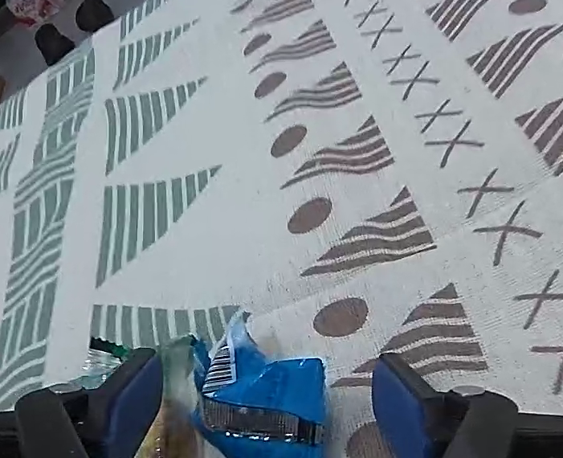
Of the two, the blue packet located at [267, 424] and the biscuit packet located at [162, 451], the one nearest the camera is the blue packet.
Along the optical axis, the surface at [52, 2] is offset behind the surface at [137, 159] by 195.7 cm.
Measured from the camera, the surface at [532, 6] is 22.9 cm away.
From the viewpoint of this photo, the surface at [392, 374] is 11.9 cm away.
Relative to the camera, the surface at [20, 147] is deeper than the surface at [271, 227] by 20.0 cm.
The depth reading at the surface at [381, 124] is 23.8 cm.
